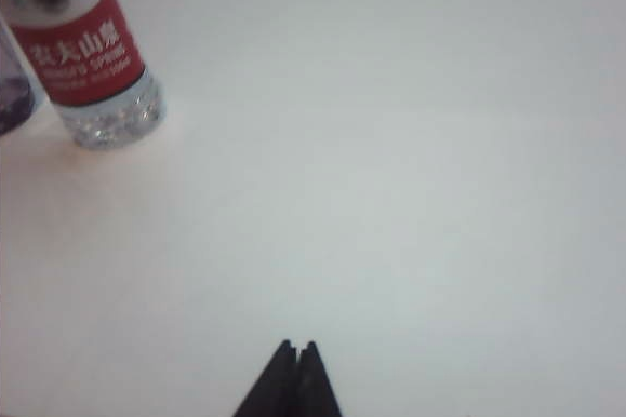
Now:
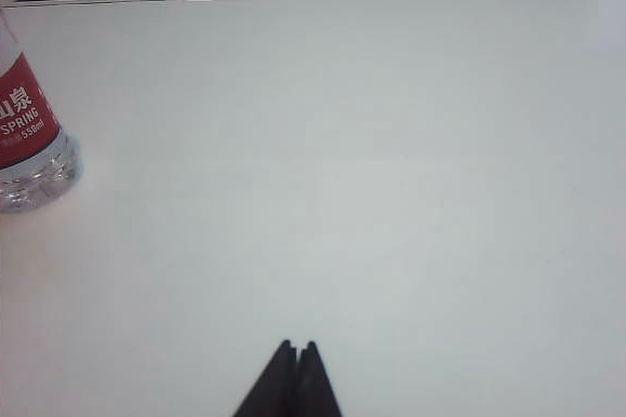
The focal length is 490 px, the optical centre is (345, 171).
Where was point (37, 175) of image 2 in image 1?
[122, 114]
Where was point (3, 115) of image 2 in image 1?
[93, 49]
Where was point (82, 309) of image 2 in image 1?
[166, 250]
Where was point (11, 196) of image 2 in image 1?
[98, 133]
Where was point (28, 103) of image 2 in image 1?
[116, 38]
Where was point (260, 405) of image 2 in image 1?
on the gripper
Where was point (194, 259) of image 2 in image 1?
[274, 209]
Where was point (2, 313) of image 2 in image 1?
[89, 248]
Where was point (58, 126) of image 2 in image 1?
[144, 65]
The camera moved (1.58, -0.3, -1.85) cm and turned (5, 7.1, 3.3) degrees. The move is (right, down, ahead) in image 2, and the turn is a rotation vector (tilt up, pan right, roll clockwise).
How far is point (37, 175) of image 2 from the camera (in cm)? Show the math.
In image 1: (122, 114)
Lens distortion: small
Without the rotation = (122, 114) rotated by (-5, -7.1, -3.3) degrees = (43, 170)
Disparity in x = 43 - 37 = 6 px, too small to triangulate
Depth by eye ≈ 30.3 cm
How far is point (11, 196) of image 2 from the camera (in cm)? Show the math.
In image 1: (98, 133)
Lens distortion: small
Without the rotation = (98, 133) rotated by (-5, -7.1, -3.3) degrees = (16, 192)
Disparity in x = 16 - 11 = 5 px, too small to triangulate
Depth by eye ≈ 29.8 cm
